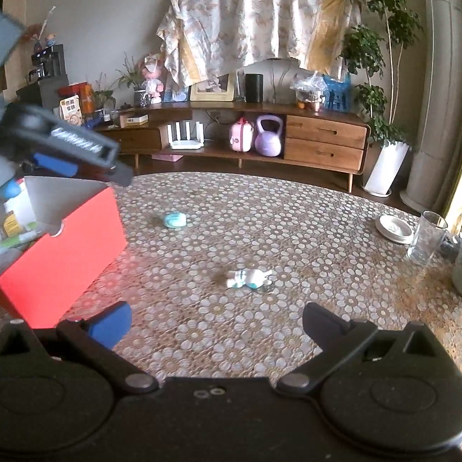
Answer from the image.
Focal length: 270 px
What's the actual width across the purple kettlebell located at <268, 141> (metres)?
Just about 0.145 m.
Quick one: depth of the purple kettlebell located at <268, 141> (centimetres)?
153.6 cm or so.
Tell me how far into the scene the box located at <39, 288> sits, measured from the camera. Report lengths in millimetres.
Approximately 253 mm.
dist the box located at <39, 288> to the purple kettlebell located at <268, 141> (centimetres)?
About 153.7 cm.
